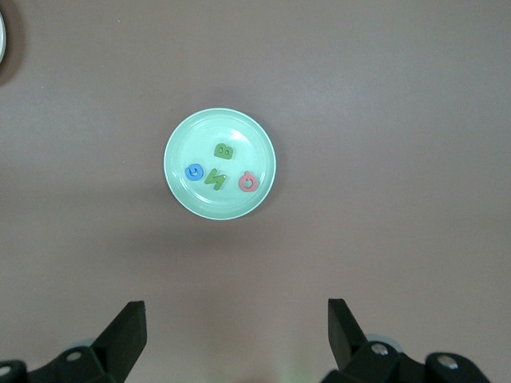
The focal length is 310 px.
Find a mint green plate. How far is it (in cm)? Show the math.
Location: (219, 159)
Edges: (164, 164), (275, 164)
Apparent size = 275 − 164 = 111 px
Actual size ≈ 19.8 cm
Depth = focal length × actual size ÷ apparent size = 310 × 19.8 ÷ 111 = 55.3 cm
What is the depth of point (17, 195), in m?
0.591
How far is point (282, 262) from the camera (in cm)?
60.1
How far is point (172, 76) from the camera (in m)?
0.547
